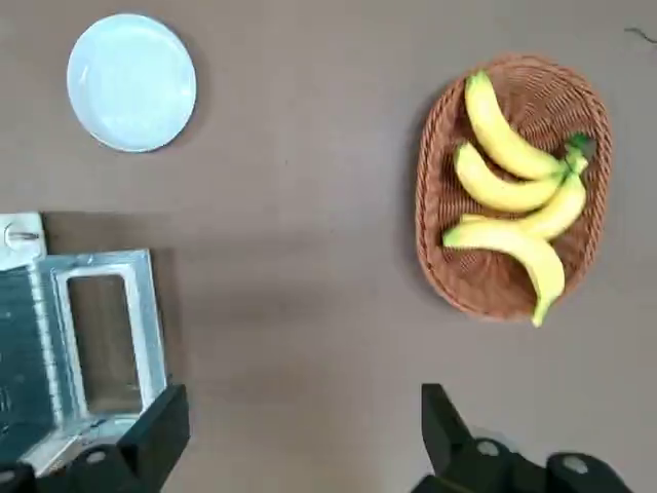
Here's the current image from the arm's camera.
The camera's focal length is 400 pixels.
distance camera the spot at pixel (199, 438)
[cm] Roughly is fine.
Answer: Approximately 65 cm
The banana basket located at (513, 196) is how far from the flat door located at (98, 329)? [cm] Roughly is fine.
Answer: Approximately 65 cm
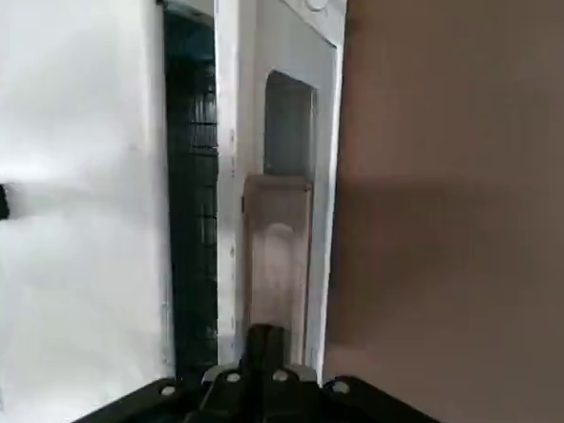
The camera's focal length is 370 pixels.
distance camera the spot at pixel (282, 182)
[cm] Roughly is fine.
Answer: Approximately 15 cm
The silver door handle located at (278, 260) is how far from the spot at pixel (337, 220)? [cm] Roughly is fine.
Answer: Approximately 17 cm
